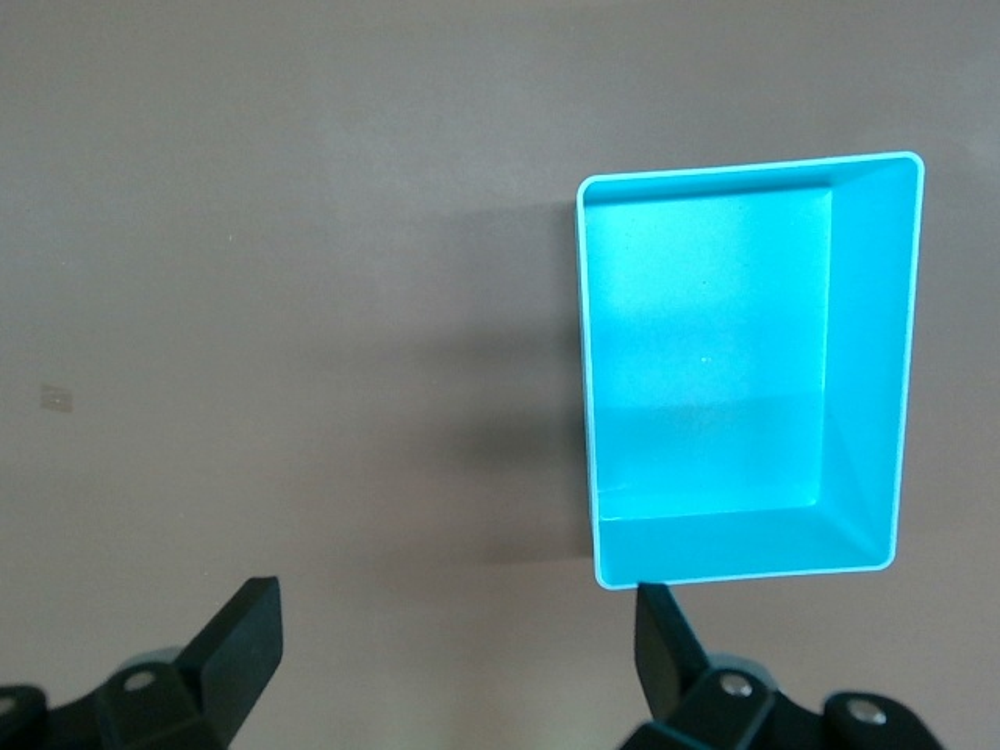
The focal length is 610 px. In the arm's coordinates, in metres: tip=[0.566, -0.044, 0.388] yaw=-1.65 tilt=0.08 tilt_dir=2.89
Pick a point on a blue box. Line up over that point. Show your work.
Blue box: at (735, 377)
Spot straight below the gripper: (492, 361)
Error right in the image: about 0.220 m
Error up in the image: about -0.018 m
Image right, in the arm's axes = (cos(yaw), sin(yaw)) = (cos(-1.65), sin(-1.65)) = (-0.079, -0.997)
Image up, in the arm's axes = (-sin(yaw), cos(yaw)) = (0.997, -0.079)
Move = error right * image right + error up * image up = 0.220 * (-0.079, -0.997) + (-0.018) * (0.997, -0.079) = (-0.035, -0.218) m
New position = tip + move = (0.566, -0.044) + (-0.035, -0.218) = (0.531, -0.262) m
Distance to move = sqrt((-0.035)^2 + (-0.218)^2) = 0.221 m
Lined up before the move (within 0.02 m)? 0.221 >= 0.02, so no
